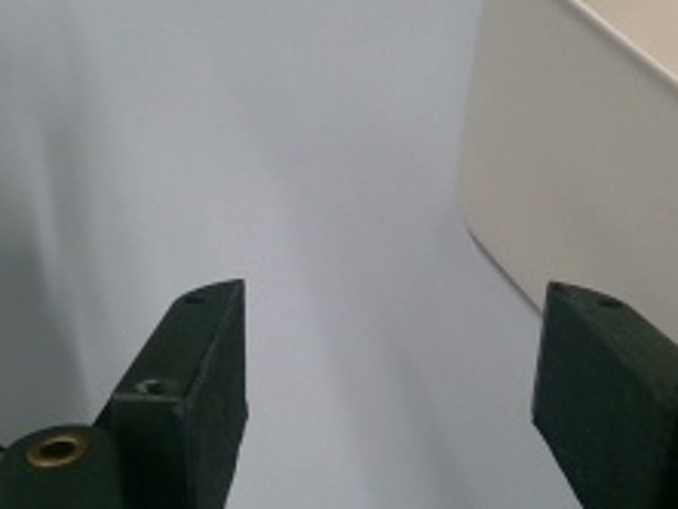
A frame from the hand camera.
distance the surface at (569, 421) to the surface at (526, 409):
7.5 inches
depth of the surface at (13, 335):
11.5 inches
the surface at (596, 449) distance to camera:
3.3 inches
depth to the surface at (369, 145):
13.7 inches
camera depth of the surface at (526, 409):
10.7 inches
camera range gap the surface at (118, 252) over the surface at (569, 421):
8.8 inches
